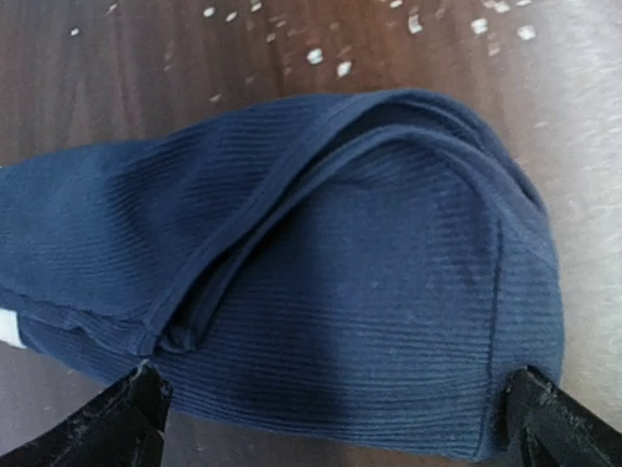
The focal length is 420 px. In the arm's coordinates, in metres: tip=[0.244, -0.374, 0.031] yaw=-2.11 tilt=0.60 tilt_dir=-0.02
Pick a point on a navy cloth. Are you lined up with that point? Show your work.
Navy cloth: at (332, 268)
Going straight down, the gripper lands at: (343, 389)
Offset right in the picture ≈ -0.004 m
Offset up in the picture ≈ 0.032 m
Picture right, in the arm's axes = (cos(yaw), sin(yaw)) = (cos(-2.11), sin(-2.11)) = (-0.513, -0.858)
Picture up, in the arm's axes = (-sin(yaw), cos(yaw)) = (0.858, -0.513)
Move = offset right · picture right + offset up · picture up = -0.004 · (-0.513, -0.858) + 0.032 · (0.858, -0.513) = (0.030, -0.013) m
Goal = tip + move = (0.244, -0.374) + (0.030, -0.013) = (0.274, -0.387) m
Length of the move = √(0.030² + (-0.013)²) = 0.033 m
Lined up (within 0.02 m)? 0.033 ≥ 0.02, so no
